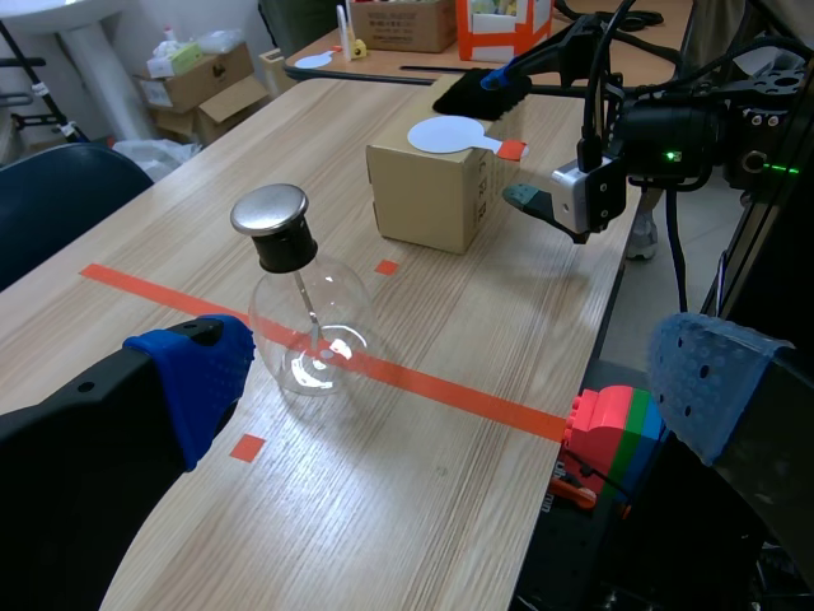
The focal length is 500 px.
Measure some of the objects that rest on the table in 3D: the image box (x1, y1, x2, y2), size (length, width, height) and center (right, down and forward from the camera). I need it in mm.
1. clear glass bottle: [231, 185, 375, 395]; [78, 61, 154]; [-73, 1, 359] mm

